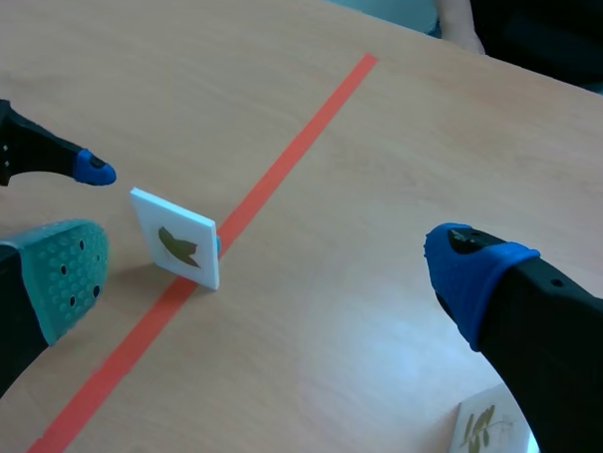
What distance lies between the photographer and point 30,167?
293 millimetres

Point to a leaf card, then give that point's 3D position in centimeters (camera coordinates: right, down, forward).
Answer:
(482, 430), at (11.6, 13.0, 24.4)

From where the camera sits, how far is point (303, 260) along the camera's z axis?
1.167ft

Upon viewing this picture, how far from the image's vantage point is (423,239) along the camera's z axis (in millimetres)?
378

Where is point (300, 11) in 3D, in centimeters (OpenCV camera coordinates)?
(-0.1, -32.5, 58.6)

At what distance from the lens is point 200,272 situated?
0.319 meters

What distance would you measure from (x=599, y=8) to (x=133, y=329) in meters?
0.796

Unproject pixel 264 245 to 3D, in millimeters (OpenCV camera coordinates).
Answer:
(-34, 18, 361)

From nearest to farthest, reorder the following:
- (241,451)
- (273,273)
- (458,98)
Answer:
(241,451), (273,273), (458,98)

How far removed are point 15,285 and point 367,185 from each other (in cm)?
35.6

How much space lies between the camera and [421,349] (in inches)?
12.58

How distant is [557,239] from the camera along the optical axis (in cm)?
39.0

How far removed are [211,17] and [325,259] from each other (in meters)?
0.418

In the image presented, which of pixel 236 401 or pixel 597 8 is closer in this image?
pixel 236 401

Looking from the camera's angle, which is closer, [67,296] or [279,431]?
[67,296]

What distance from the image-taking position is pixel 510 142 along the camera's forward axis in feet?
1.516

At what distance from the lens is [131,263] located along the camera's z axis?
341mm

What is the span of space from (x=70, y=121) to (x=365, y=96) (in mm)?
345
